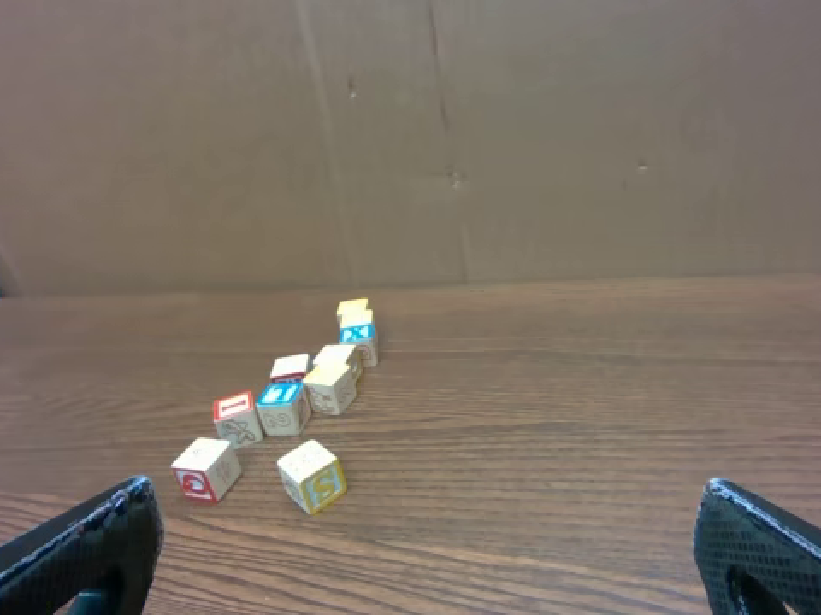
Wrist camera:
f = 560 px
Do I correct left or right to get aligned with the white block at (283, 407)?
left
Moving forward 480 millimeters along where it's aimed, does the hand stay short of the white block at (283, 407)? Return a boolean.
false
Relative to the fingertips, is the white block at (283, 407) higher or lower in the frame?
higher
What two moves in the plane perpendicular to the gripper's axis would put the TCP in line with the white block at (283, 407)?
left: 110 millimeters, then down: 175 millimeters
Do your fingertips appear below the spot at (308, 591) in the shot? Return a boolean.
false
